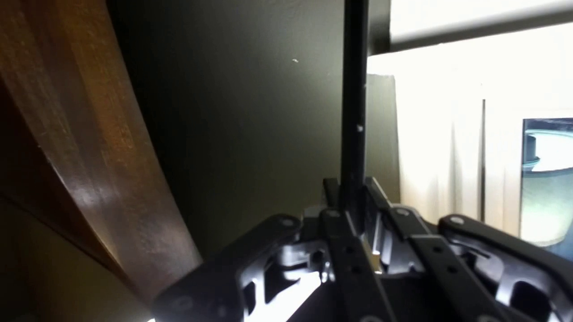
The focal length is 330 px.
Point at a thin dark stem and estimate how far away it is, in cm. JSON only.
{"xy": [355, 103], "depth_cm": 14.5}
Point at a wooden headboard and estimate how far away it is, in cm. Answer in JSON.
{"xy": [112, 147], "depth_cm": 34.2}
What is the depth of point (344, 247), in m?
0.098
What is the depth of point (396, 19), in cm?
35.3
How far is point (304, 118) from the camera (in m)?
0.491
